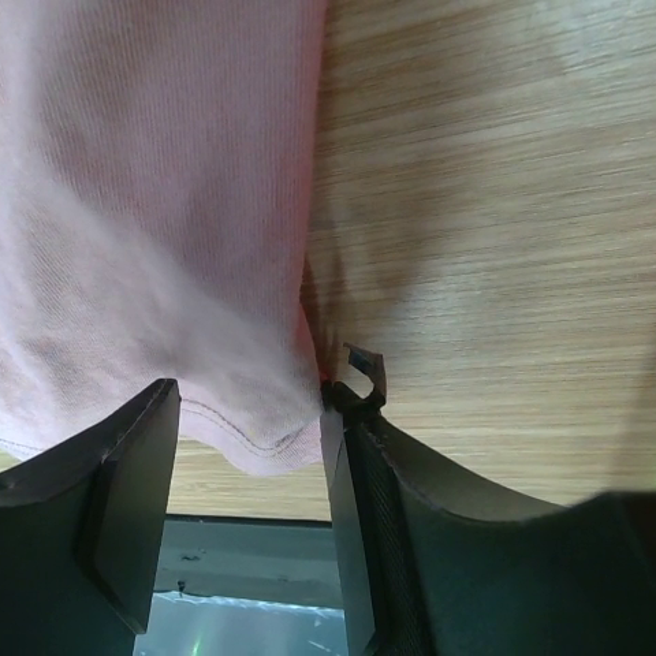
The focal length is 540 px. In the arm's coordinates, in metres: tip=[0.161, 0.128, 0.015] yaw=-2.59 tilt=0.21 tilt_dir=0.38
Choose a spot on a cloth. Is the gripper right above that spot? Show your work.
Cloth: pixel (66, 187)
Where the gripper would land: (247, 391)
Error right in the picture ≈ -0.035 m
Error up in the picture ≈ 0.063 m
Picture right, in the arm's axes = (cos(yaw), sin(yaw)) = (cos(-2.59), sin(-2.59)) = (-0.852, -0.524)
Picture up, in the arm's axes = (-sin(yaw), cos(yaw)) = (0.524, -0.852)
Move = error right × picture right + error up × picture up = -0.035 × (-0.852, -0.524) + 0.063 × (0.524, -0.852) = (0.063, -0.035) m
Goal = tip + move = (0.161, 0.128) + (0.063, -0.035) = (0.224, 0.093) m
Distance to move = √(0.063² + (-0.035)²) = 0.072 m
Lined up (within 0.02 m)? 0.072 ≥ 0.02, so no
